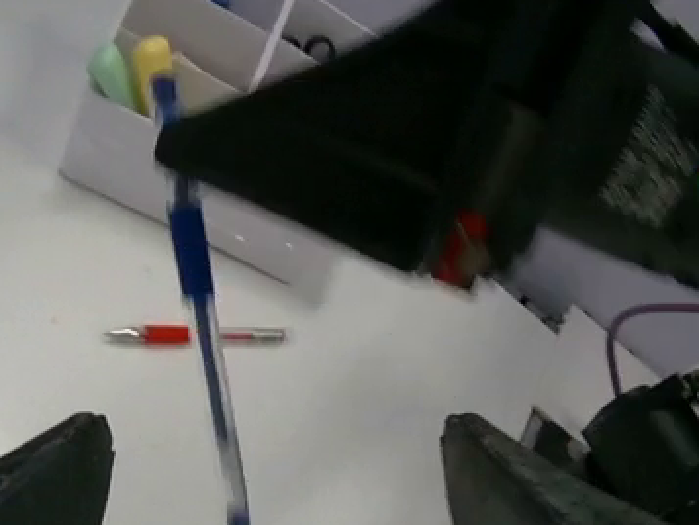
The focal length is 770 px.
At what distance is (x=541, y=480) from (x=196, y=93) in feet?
1.467

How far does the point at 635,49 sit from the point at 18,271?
13.86 inches

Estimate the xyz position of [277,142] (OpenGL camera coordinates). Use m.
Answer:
(-0.020, 0.032, -0.210)

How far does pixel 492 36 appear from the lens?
0.194 meters

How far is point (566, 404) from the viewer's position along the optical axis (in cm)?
65.5

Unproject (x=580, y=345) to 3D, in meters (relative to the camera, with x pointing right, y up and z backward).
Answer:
(0.218, -0.080, -0.736)

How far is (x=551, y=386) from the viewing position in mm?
660

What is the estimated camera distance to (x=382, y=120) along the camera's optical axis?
206 mm

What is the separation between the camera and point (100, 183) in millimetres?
504

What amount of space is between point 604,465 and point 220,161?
353 mm

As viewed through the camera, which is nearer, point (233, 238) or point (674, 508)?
point (674, 508)

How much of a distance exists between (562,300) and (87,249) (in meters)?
0.494

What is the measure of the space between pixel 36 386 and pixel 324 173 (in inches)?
9.88

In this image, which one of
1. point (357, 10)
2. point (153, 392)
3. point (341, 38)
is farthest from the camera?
point (357, 10)

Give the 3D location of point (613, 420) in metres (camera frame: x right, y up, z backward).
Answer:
(0.159, -0.095, -0.463)

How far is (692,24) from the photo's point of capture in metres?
0.656

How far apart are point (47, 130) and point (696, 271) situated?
44.6cm

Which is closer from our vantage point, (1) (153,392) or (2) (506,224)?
(2) (506,224)

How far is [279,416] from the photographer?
0.466 meters

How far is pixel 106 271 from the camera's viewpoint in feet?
1.532

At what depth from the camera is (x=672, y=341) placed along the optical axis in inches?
30.03

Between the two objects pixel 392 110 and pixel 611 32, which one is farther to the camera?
pixel 392 110

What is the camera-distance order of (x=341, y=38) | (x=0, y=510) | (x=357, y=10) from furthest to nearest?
(x=357, y=10)
(x=341, y=38)
(x=0, y=510)
